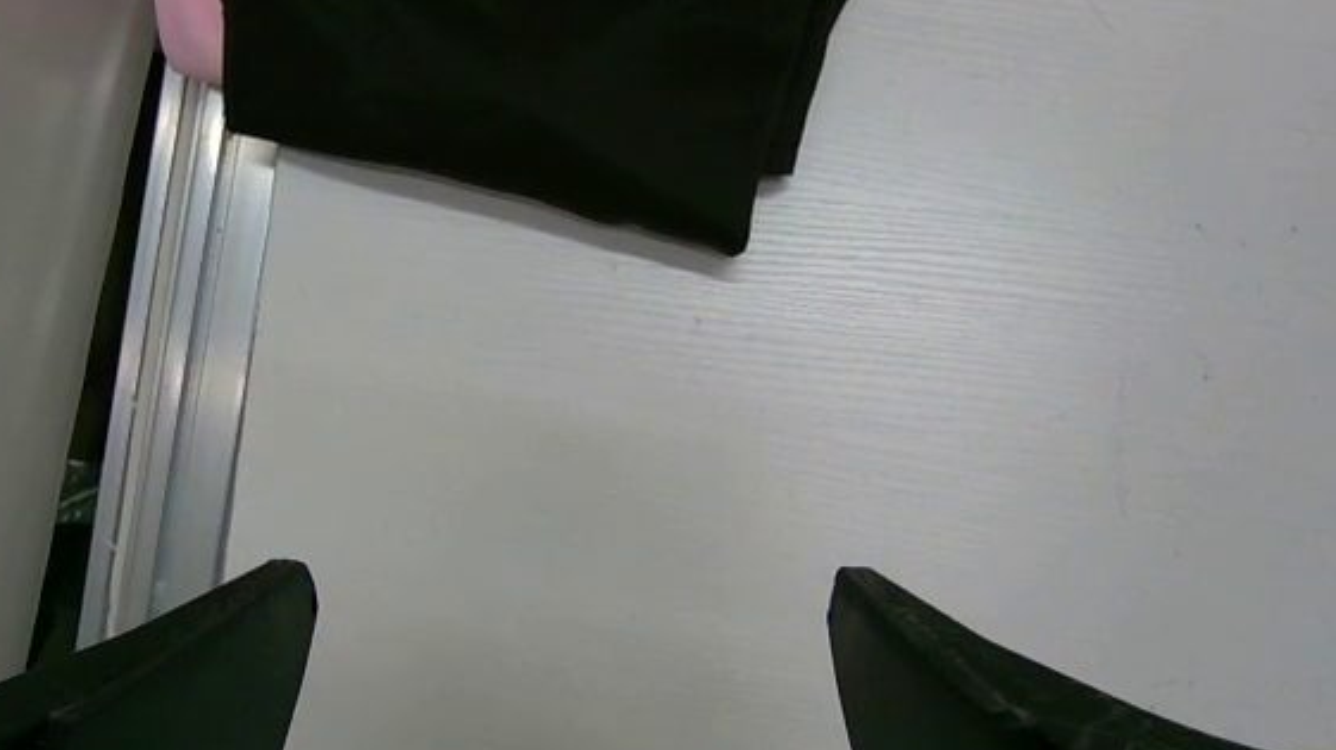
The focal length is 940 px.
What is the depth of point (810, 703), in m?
0.396
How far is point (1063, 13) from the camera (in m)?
0.371
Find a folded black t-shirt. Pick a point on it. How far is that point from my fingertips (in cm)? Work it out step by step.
Where the fingertips would meet: at (565, 585), depth: about 14.9 cm
Folded black t-shirt: at (534, 44), depth: about 35.0 cm
Forward = object depth - fingertip depth = 35.0 - 14.9 = 20.1 cm
Right of the fingertips: about -1.9 cm
Down from the fingertips: about -18.1 cm
Straight-line distance = sqrt(forward^2 + right^2 + down^2) = sqrt(20.1^2 + (-1.9)^2 + (-18.1)^2) = 27.1 cm
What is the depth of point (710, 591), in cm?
39.6
